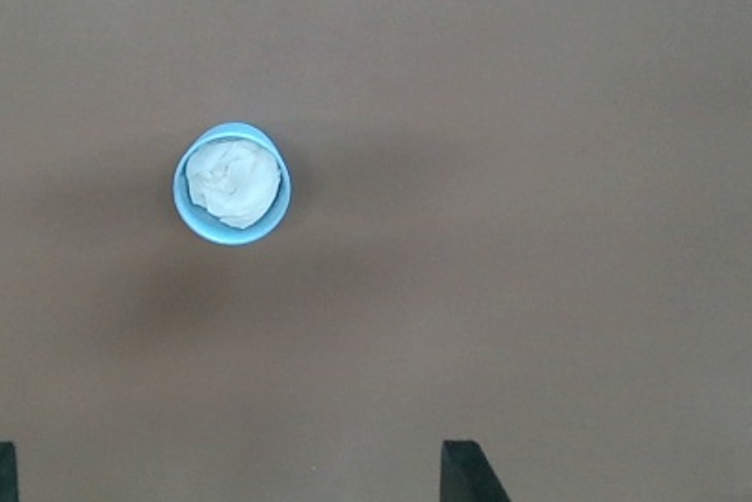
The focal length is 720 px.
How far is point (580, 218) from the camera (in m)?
0.612
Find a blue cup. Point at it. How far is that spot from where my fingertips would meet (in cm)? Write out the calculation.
Where the fingertips would meet: pixel (231, 457), depth ≈ 16.4 cm
Blue cup: pixel (194, 214), depth ≈ 51.1 cm
Ahead = object depth - fingertip depth = 51.1 - 16.4 = 34.7 cm
Right of the fingertips ≈ -4.8 cm
Down from the fingertips ≈ -4.1 cm
Straight-line distance = √(ahead² + right² + down²) = √(34.7² + (-4.8)² + (-4.1)²) = 35.3 cm
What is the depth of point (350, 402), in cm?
65.0
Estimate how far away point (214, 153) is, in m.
0.515
